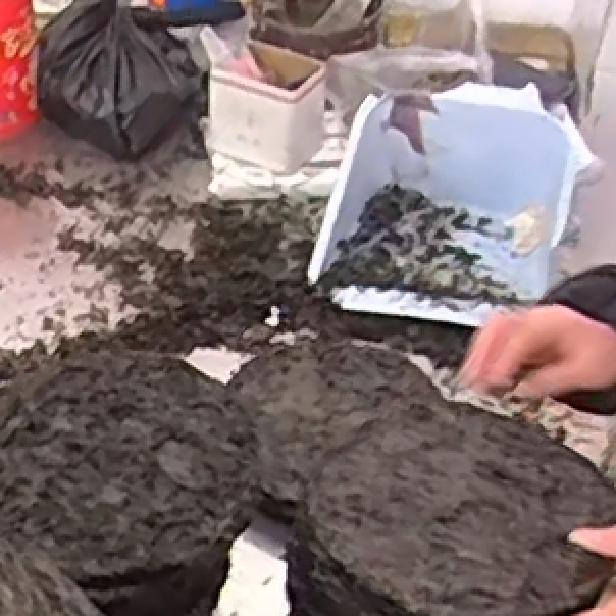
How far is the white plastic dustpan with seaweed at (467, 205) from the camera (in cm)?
119.3
